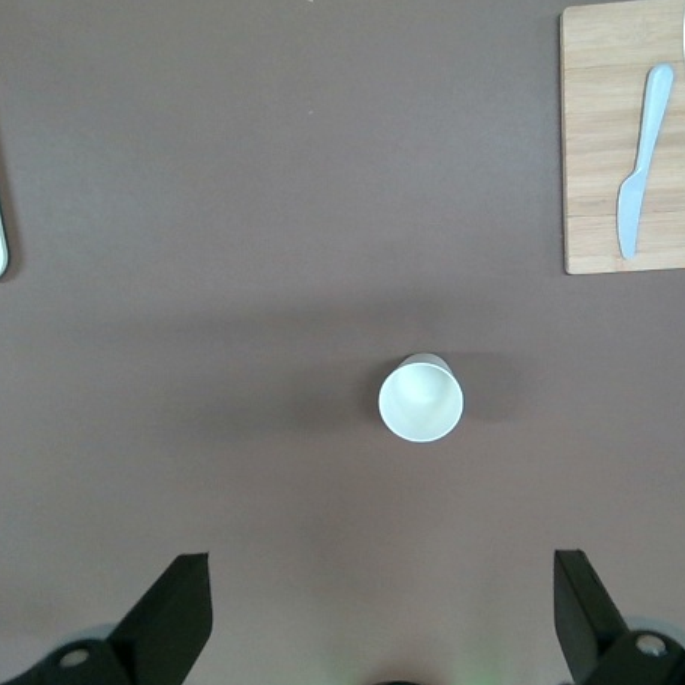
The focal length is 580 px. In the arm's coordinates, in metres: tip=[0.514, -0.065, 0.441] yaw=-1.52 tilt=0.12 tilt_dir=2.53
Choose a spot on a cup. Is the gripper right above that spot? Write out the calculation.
Cup: at (422, 398)
Where the gripper would land: (437, 316)
Gap right in the picture ≈ -0.015 m
Gap up in the picture ≈ -0.074 m
Picture right, in the arm's axes = (cos(yaw), sin(yaw)) = (cos(-1.52), sin(-1.52)) = (0.051, -0.999)
Picture up, in the arm's axes = (-sin(yaw), cos(yaw)) = (0.999, 0.051)
Move = gap right × picture right + gap up × picture up = -0.015 × (0.051, -0.999) + (-0.074) × (0.999, 0.051) = (-0.075, 0.011) m
New position = tip + move = (0.514, -0.065) + (-0.075, 0.011) = (0.439, -0.054) m
Distance to move = √((-0.075)² + 0.011²) = 0.076 m
Lined up (within 0.02 m)? 0.076 ≥ 0.02, so no
